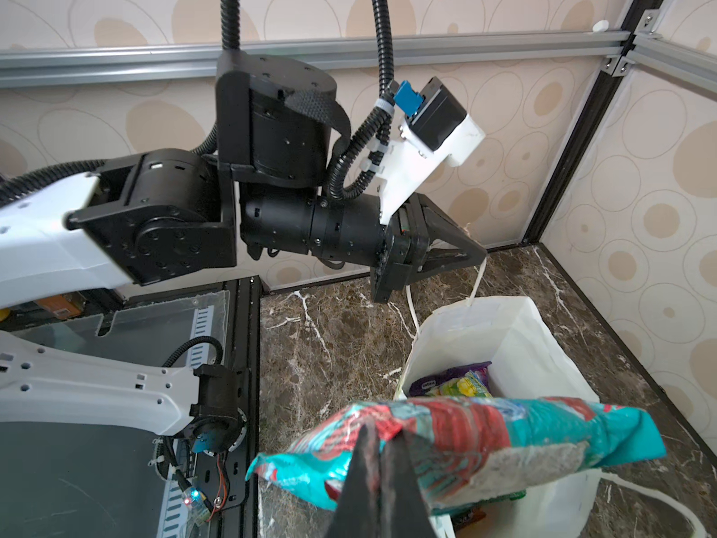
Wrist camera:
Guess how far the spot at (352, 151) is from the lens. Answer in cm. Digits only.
19.6
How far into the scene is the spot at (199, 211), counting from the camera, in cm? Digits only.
19.6
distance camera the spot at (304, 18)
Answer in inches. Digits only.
16.1
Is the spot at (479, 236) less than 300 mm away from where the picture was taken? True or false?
false
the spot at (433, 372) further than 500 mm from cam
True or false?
false
